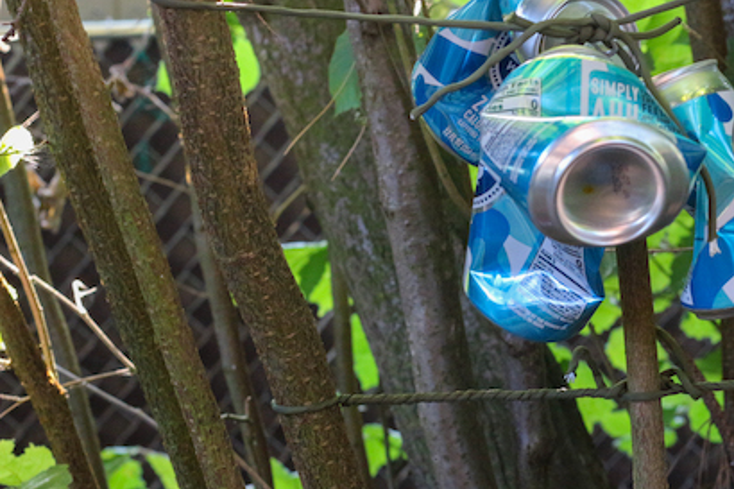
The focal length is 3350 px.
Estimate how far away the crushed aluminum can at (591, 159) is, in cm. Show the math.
Edge pixels: (516, 68), (661, 229)
Real size: about 9.6 cm
Size in pixels = sqrt((661 - 516)^2 + (229 - 68)^2) = 217 px
Distance from the camera = focal length * real size / size in pixels = 3350 * 9.6 / 217 = 148.2 cm
